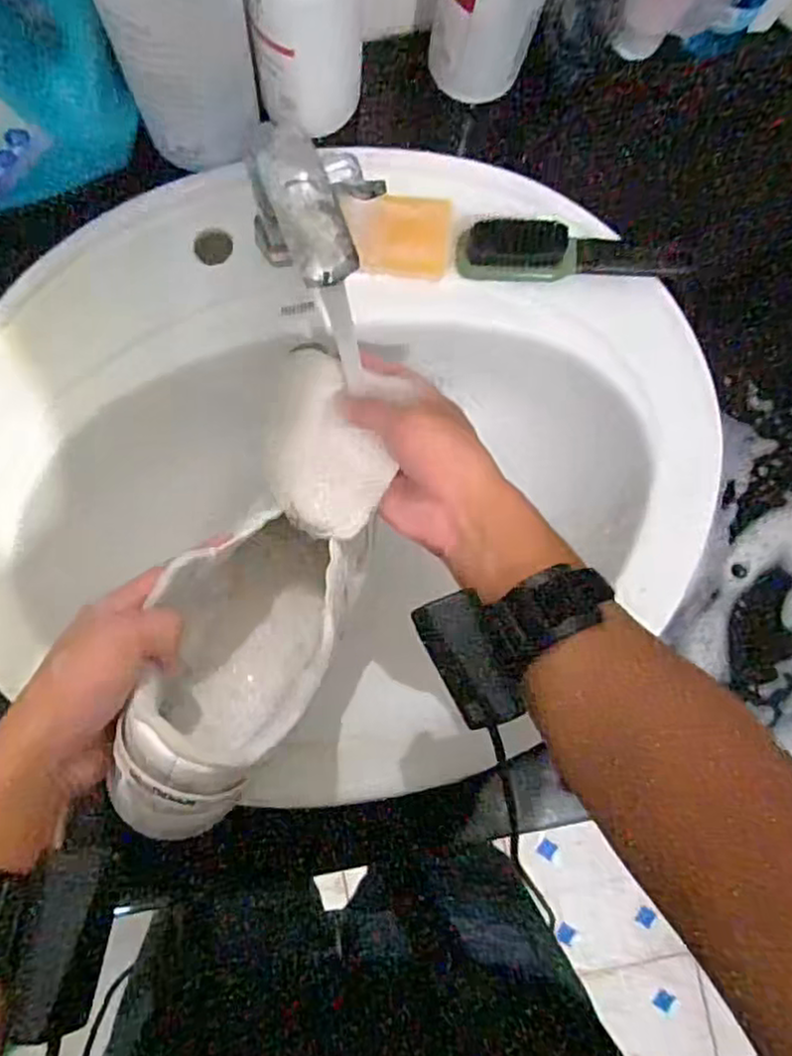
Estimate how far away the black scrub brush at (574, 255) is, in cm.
46.5
